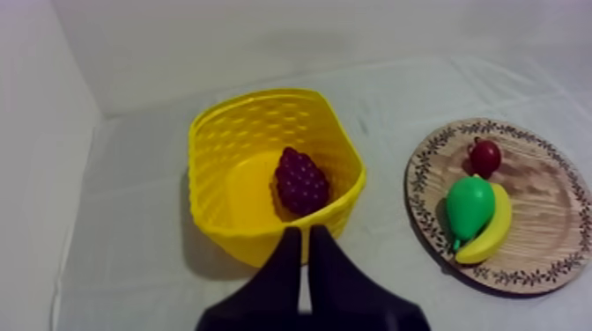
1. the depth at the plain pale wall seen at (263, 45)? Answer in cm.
64.9 centimeters
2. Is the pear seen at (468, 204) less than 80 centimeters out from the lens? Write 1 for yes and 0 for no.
1
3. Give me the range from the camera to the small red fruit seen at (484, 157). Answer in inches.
17.4 inches
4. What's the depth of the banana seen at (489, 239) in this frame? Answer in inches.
14.0 inches
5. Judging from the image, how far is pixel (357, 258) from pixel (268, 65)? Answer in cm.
44.2 centimeters
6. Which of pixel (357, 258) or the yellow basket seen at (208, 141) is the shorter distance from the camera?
Pixel (357, 258)
